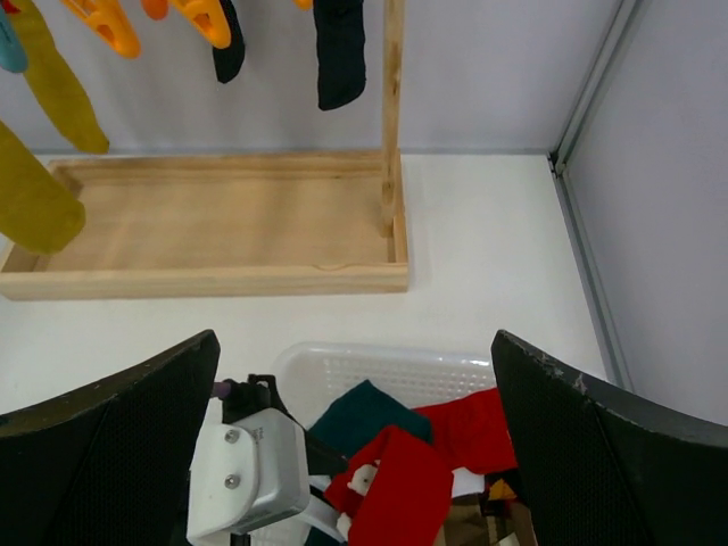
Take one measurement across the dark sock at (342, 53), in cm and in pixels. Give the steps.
True span ≈ 5.6 cm
Edge pixels: (317, 55), (362, 53)
Span in pixels = √((362 − 317)² + (55 − 53)²) = 45 px
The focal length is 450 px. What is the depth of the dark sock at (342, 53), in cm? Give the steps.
Depth = focal length × true span / span in pixels = 450 × 5.6 / 45 = 56.0 cm
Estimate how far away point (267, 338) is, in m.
0.588
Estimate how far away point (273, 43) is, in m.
0.653
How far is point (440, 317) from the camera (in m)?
0.598
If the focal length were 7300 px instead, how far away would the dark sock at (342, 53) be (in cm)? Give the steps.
Depth = focal length × true span / span in pixels = 7300 × 5.6 / 45 = 908.4 cm
